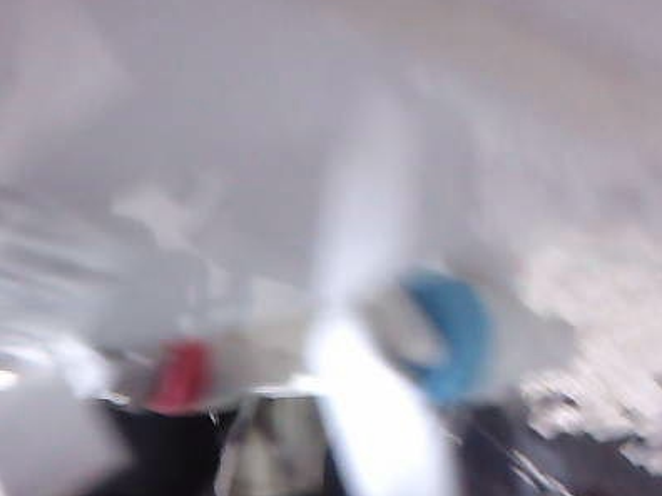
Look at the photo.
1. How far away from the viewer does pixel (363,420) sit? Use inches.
Its depth is about 4.7 in.
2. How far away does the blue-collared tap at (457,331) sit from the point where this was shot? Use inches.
Its depth is about 5.4 in.
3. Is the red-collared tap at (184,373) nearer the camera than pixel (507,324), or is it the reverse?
pixel (507,324)
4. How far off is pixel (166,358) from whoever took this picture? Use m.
Pixel (166,358) sits about 0.216 m away.
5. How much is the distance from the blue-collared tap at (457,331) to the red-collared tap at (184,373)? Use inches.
Straight line: 4.0 in.
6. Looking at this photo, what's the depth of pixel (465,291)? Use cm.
Depth: 14.0 cm.
